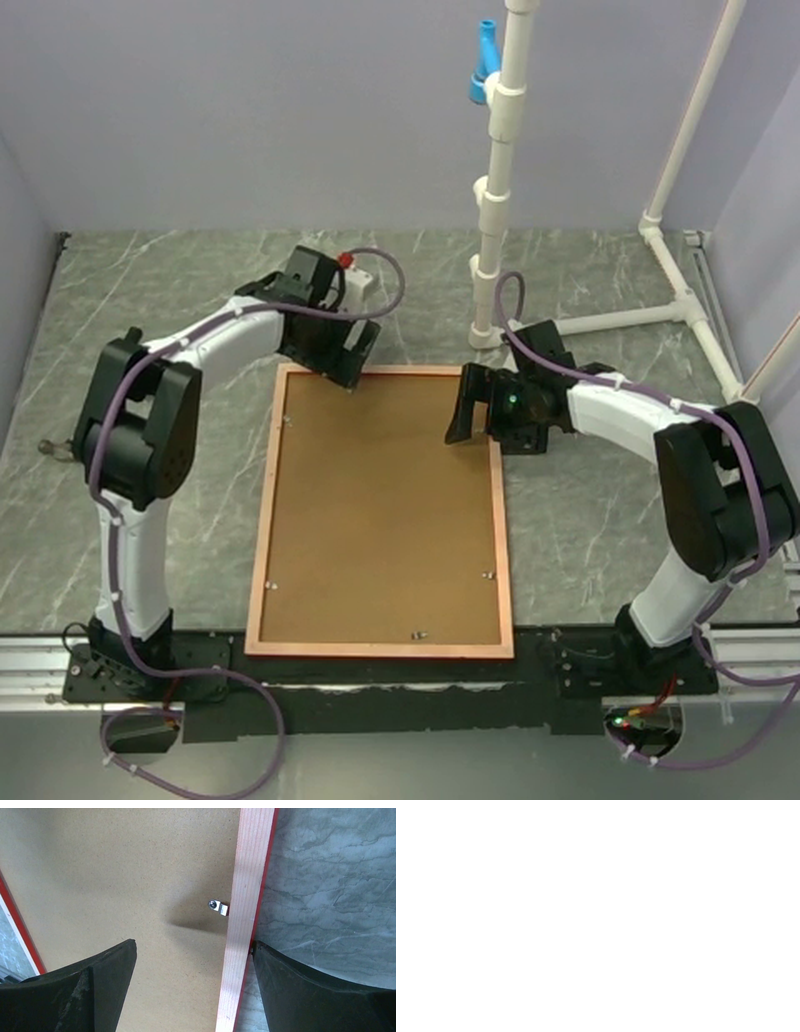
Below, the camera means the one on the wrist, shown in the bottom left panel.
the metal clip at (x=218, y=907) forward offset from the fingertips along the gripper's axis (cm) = 2
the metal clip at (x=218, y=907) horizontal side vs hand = right
